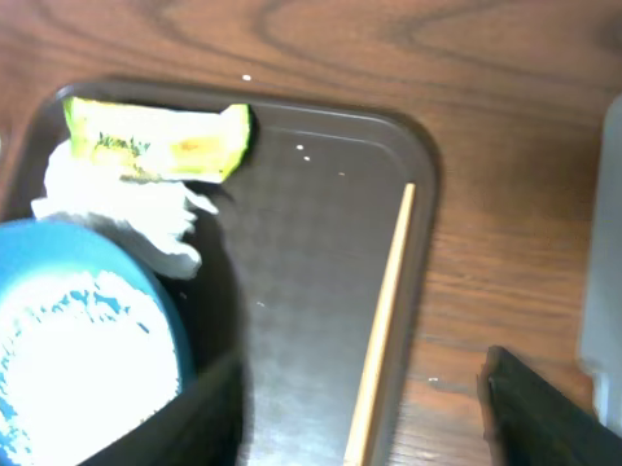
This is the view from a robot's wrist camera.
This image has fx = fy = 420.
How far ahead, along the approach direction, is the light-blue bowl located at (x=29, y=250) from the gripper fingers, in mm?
Around 167 mm to go.

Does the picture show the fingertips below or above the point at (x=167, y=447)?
In the picture, the fingertips are above the point at (x=167, y=447).

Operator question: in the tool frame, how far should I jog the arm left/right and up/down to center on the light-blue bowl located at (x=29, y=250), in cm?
The gripper should go 21.6 cm left and 5.3 cm down.

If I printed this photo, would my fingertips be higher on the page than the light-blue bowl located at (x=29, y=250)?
No.

